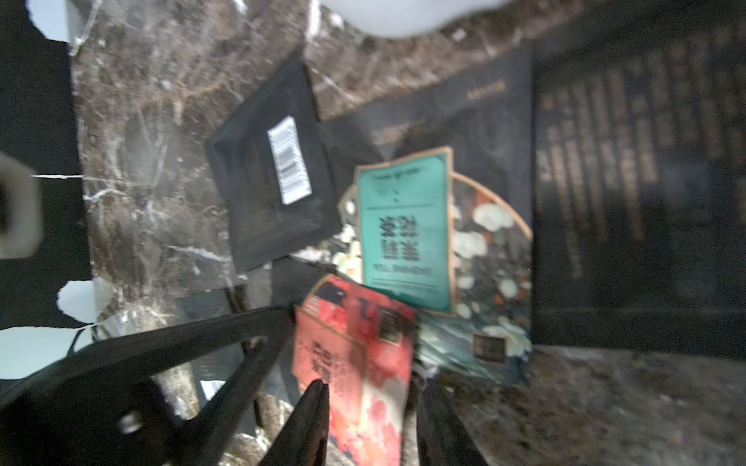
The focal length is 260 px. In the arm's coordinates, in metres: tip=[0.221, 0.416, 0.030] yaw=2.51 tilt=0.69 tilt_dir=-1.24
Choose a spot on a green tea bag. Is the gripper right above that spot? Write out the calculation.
Green tea bag: pixel (404, 234)
Going straight down, the gripper lands at: (383, 374)
Offset right in the image: about 0.008 m
Offset up in the image: about 0.052 m
Image right, in the arm's axes = (cos(yaw), sin(yaw)) = (cos(2.51), sin(2.51)) = (-0.807, 0.590)
Image up, in the arm's axes = (-sin(yaw), cos(yaw)) = (-0.590, -0.807)
Move = offset right * image right + offset up * image up = 0.008 * (-0.807, 0.590) + 0.052 * (-0.590, -0.807) = (-0.037, -0.037) m
Goal = tip + move = (0.221, 0.416) + (-0.037, -0.037) = (0.184, 0.379) m
Distance to move = sqrt((-0.037)^2 + (-0.037)^2) = 0.052 m
Lined up (within 0.02 m)? 0.052 >= 0.02, so no
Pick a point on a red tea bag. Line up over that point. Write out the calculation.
Red tea bag: pixel (354, 343)
Going straight down, the gripper lands at: (383, 374)
Offset right in the image: about -0.014 m
Offset up in the image: about 0.009 m
Image right, in the arm's axes = (cos(yaw), sin(yaw)) = (cos(2.51), sin(2.51)) = (-0.807, 0.590)
Image up, in the arm's axes = (-sin(yaw), cos(yaw)) = (-0.590, -0.807)
Move = offset right * image right + offset up * image up = -0.014 * (-0.807, 0.590) + 0.009 * (-0.590, -0.807) = (0.006, -0.016) m
Goal = tip + move = (0.221, 0.416) + (0.006, -0.016) = (0.227, 0.400) m
Distance to move = sqrt(0.006^2 + (-0.016)^2) = 0.017 m
Already lined up (within 0.02 m)? 0.017 < 0.02, so yes
